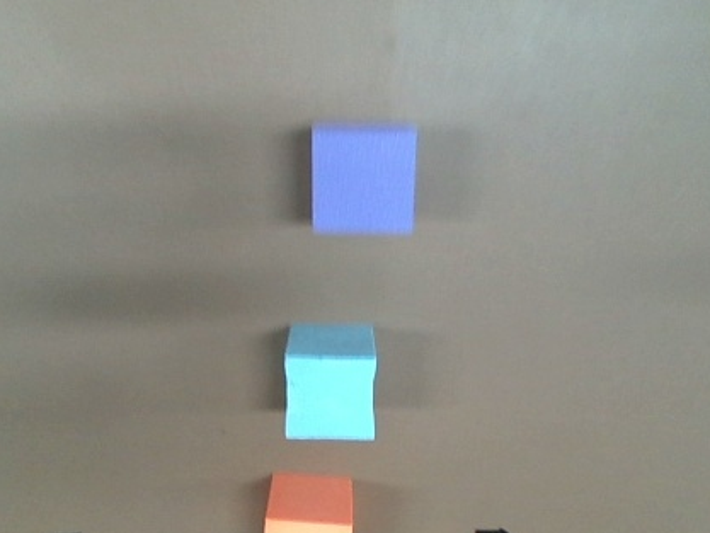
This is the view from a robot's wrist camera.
Q1. Quick one: pixel [695, 399] nearer the lens than the purple block at [363, 181]?
A1. No.

Q2. Compute the depth of the blue block at [332, 380] in camera coordinates. Round it.
A2. About 16 in.

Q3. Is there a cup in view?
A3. No, there is no cup in view.

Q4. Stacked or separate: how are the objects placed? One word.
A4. Separate

Q5. More than 7.8 in between the camera and pixel [217, 96]?
A5. Yes.

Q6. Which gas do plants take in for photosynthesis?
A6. Carbon dioxide

Q7. Kindly provide the distance between pixel [663, 183] and pixel [217, 96]. Round it.
A7. approx 12 in

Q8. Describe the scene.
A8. Three coloured blocks sit in a rough line on a plain grey-brown surface. One is bluish purple, one is light turquoise with curved sides, and an orange one is partly cut off at the bottom edge. A tiny bit of something black also shows at the bottom.

